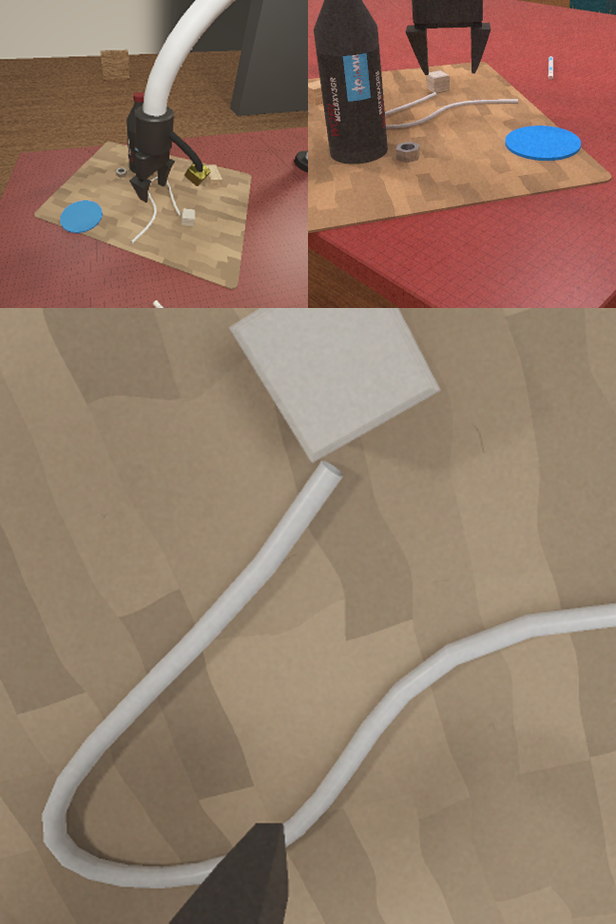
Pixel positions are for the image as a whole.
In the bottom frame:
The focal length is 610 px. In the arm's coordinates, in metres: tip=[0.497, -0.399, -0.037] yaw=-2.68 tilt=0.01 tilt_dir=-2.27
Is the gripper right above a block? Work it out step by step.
Block: at (335, 354)
Spot straight below the gripper: (434, 684)
Gap right in the image: about -0.021 m
Gap up in the image: about 0.083 m
Image right, in the arm's axes = (cos(yaw), sin(yaw)) = (cos(-2.68), sin(-2.68)) = (-0.895, -0.445)
Image up, in the arm's axes = (-sin(yaw), cos(yaw)) = (0.445, -0.895)
Move = gap right * image right + gap up * image up = -0.021 * (-0.895, -0.445) + 0.083 * (0.445, -0.895) = (0.056, -0.065) m
Target = tip + move = (0.497, -0.399) + (0.056, -0.065) = (0.553, -0.464) m
Distance to move = sqrt(0.056^2 + (-0.065)^2) = 0.086 m
Lined up (within 0.02 m)? 0.086 >= 0.02, so no
